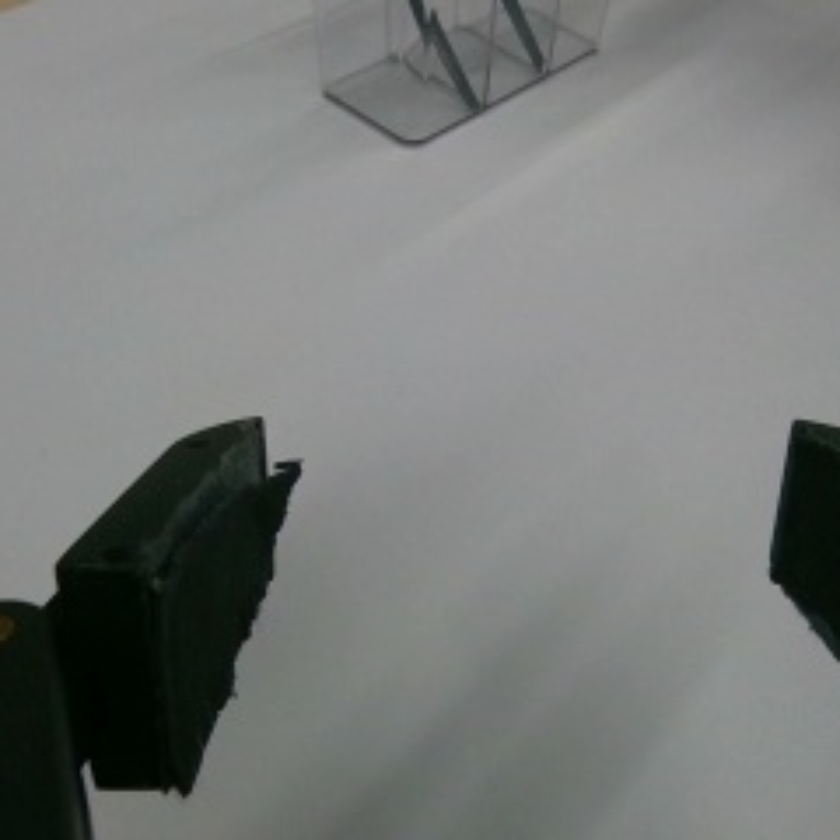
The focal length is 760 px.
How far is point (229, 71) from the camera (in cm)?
33.0
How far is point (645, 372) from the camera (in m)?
0.24
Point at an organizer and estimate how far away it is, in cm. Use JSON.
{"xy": [425, 61], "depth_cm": 29.8}
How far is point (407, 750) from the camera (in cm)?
17.2
